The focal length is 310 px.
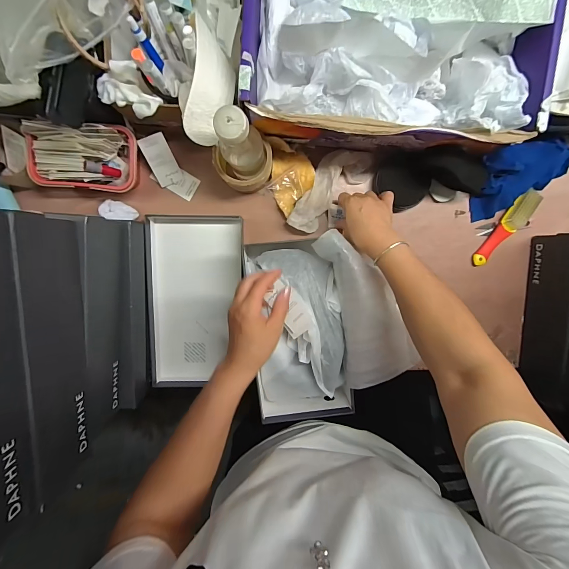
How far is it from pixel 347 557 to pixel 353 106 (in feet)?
1.611

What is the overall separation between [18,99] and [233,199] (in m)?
0.304

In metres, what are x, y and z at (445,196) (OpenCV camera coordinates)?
(0.295, -0.162, 0.555)

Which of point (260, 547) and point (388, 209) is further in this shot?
point (388, 209)

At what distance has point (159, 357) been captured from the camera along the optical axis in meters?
0.580

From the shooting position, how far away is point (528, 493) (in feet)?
0.726

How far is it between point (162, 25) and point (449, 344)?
0.526 meters

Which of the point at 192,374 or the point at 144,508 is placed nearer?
the point at 144,508

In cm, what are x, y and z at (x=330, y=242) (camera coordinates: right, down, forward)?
(7.0, -6.5, 46.7)

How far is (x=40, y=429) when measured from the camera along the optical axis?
30.7 cm

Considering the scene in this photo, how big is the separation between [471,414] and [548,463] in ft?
0.264

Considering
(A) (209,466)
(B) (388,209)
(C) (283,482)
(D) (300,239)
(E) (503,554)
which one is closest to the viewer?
(E) (503,554)

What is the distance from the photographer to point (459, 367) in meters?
0.337

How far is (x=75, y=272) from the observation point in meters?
0.363

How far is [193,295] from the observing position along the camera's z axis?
60.4 cm

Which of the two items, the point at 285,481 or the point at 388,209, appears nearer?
the point at 285,481

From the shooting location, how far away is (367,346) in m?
0.488

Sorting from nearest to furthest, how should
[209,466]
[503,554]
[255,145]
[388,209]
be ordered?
[503,554] < [209,466] < [255,145] < [388,209]

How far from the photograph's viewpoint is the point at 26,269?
0.958ft

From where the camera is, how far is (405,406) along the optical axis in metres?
0.584

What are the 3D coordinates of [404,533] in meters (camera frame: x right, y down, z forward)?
(0.090, 0.185, 0.230)

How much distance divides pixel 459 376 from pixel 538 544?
0.507 feet

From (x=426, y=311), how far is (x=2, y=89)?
581mm
